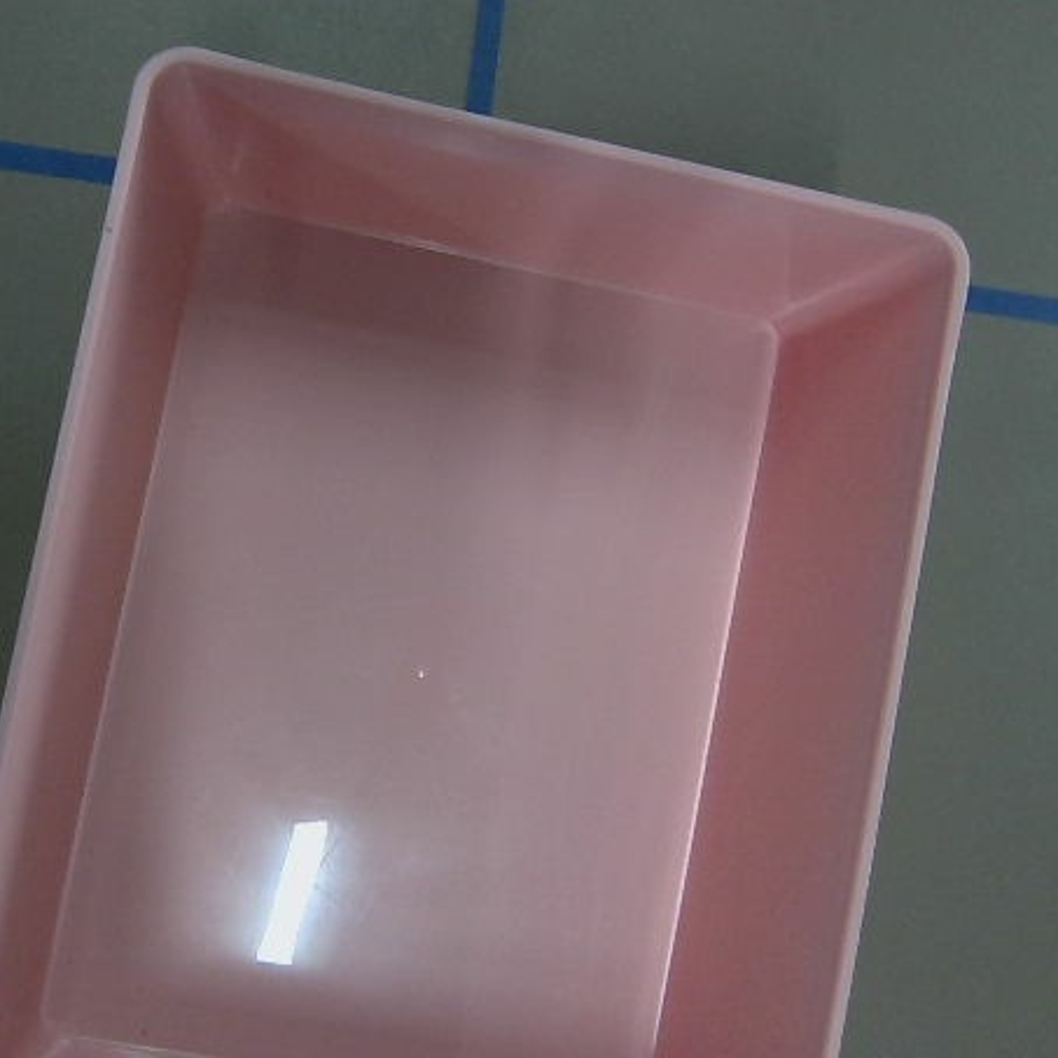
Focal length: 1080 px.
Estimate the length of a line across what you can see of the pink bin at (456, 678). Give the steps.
Physical size ≈ 24.4 cm
Edge pixels: (39, 548), (890, 724)
Apparent size = √((890 - 39)² + (724 - 548)²) = 869 px
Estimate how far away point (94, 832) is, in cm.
38.7
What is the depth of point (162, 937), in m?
0.387
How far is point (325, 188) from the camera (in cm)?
37.0
